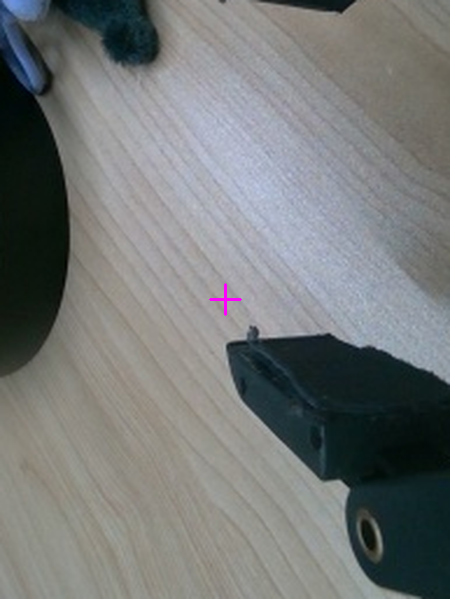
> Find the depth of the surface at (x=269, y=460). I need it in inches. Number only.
6.2
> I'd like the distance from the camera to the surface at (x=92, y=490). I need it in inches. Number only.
8.3
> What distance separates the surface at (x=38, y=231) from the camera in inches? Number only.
7.3
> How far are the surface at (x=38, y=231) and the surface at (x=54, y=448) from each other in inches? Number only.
3.7
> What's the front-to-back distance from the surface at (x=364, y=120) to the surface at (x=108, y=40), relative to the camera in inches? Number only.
1.2
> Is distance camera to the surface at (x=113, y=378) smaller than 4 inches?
no
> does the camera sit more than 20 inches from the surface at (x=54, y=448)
no
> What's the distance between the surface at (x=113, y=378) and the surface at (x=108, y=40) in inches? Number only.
4.7
